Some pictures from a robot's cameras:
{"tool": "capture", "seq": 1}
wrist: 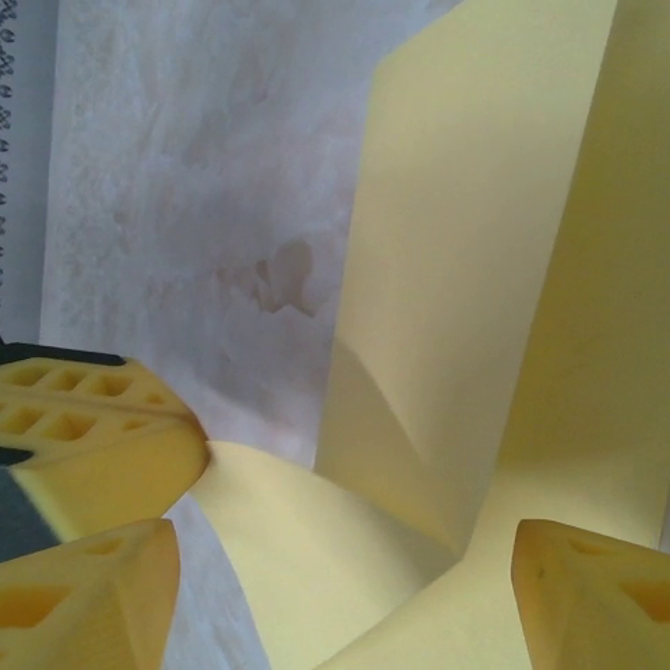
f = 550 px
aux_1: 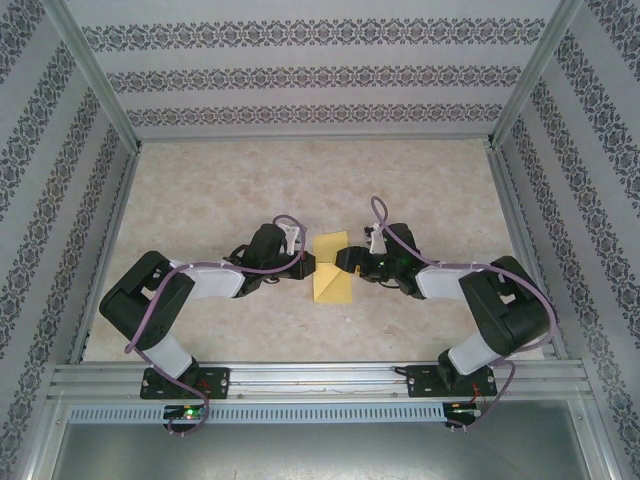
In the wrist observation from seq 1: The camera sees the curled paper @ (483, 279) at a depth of 13.0 centimeters.
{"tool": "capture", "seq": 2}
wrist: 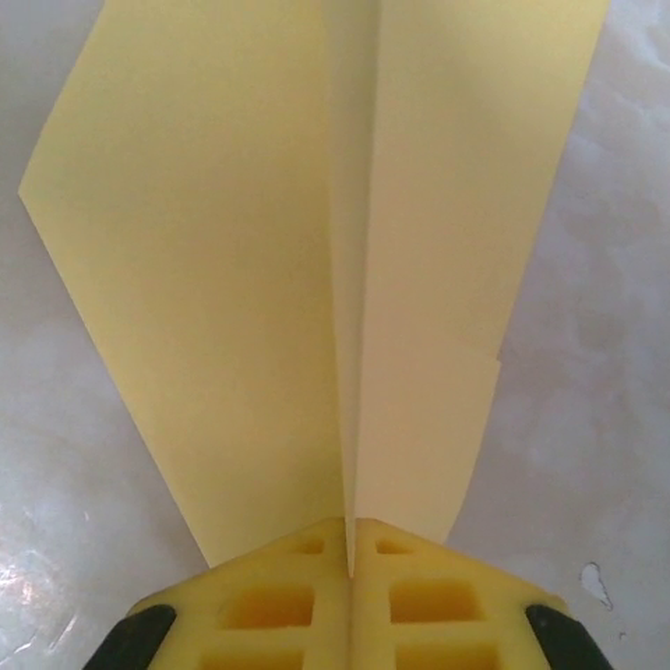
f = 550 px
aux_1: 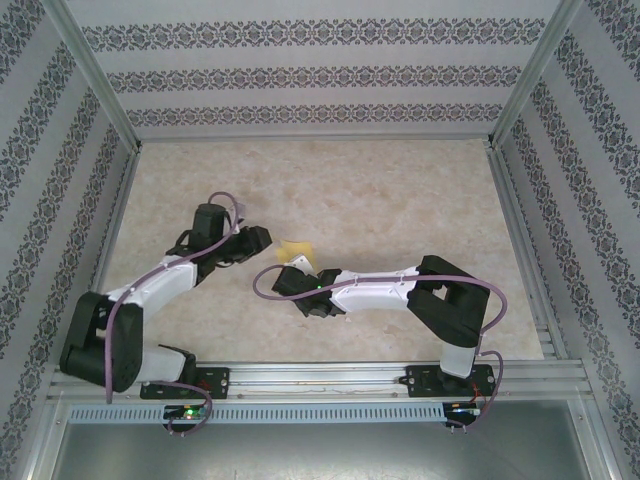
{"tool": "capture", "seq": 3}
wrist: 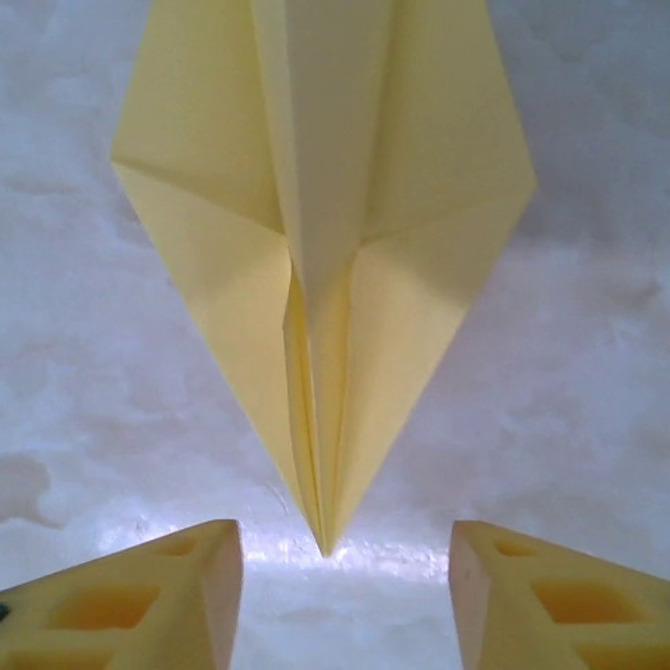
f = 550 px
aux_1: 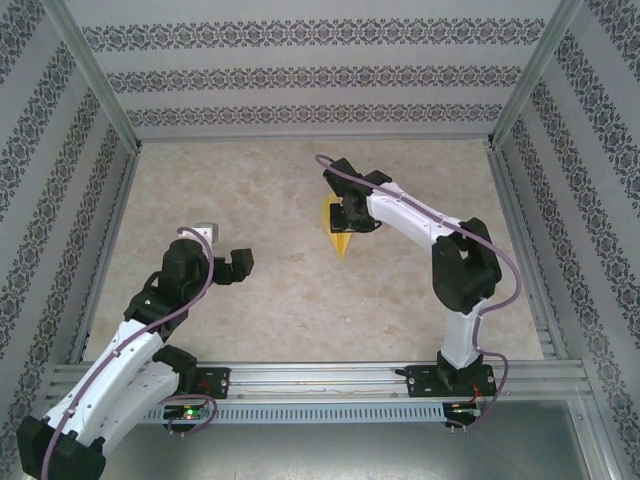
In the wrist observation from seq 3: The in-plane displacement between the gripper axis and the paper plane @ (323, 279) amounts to 0.5 centimeters left and 2.7 centimeters up.
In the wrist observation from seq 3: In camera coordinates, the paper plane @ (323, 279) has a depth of 13.5 centimeters.
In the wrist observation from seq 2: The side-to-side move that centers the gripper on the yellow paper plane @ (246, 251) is 1.9 centimeters left.
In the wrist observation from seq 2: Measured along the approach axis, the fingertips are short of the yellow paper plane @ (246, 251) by 3.5 centimeters.
